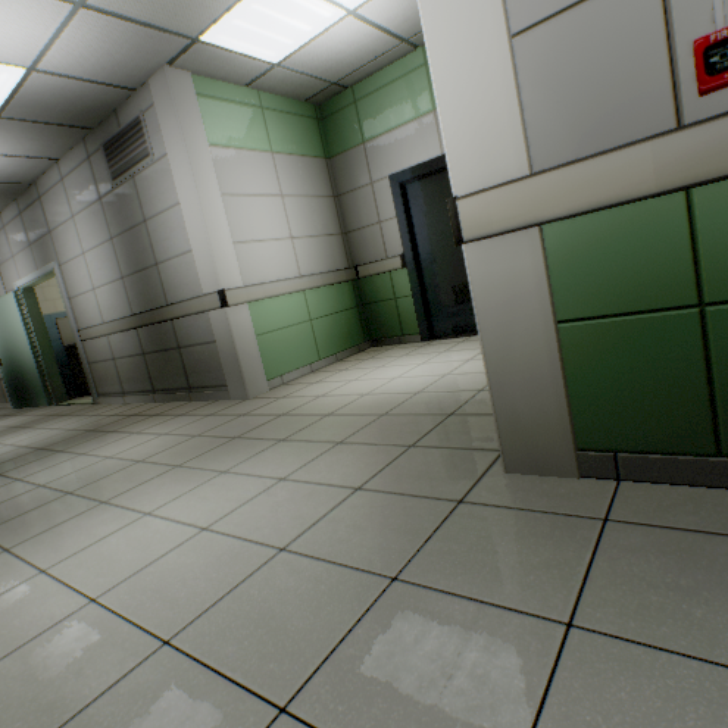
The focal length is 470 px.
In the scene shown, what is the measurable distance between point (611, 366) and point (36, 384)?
9031mm

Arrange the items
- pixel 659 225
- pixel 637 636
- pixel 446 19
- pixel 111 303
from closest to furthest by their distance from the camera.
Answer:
pixel 637 636
pixel 659 225
pixel 446 19
pixel 111 303

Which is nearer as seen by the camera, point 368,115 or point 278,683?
point 278,683

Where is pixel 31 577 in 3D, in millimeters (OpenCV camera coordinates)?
(-1424, 910, 1944)

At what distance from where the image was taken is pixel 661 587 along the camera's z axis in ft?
4.12

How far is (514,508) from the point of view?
1.76 metres

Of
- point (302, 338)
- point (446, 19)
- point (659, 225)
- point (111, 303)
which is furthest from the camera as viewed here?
point (111, 303)

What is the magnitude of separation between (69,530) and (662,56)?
3.13 metres

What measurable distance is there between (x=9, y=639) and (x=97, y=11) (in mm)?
4070

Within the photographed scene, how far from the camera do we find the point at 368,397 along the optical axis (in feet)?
12.5

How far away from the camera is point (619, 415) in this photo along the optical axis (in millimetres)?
1760

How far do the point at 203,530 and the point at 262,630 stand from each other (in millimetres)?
818

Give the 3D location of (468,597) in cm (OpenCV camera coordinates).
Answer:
(28, 65, 134)

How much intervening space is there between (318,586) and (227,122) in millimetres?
4841

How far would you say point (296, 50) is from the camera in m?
4.61

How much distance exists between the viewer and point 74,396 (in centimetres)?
840

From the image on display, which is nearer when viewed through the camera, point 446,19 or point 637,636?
point 637,636

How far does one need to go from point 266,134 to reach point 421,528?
4993 mm

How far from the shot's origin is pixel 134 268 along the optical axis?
543 centimetres

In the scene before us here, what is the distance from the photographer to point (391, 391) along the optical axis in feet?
12.6

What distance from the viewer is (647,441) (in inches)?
68.3

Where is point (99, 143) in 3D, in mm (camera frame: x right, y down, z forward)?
(-3070, -2556, 5190)

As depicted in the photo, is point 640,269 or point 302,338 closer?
point 640,269
